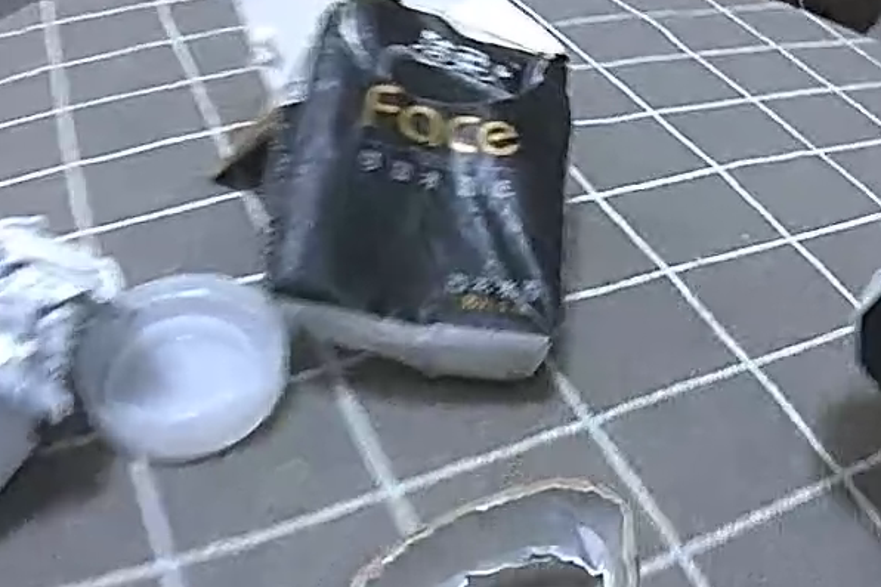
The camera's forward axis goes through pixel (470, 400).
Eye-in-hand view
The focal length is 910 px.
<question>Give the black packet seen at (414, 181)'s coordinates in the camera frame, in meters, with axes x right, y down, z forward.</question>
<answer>(-0.010, -0.039, 0.168)</answer>
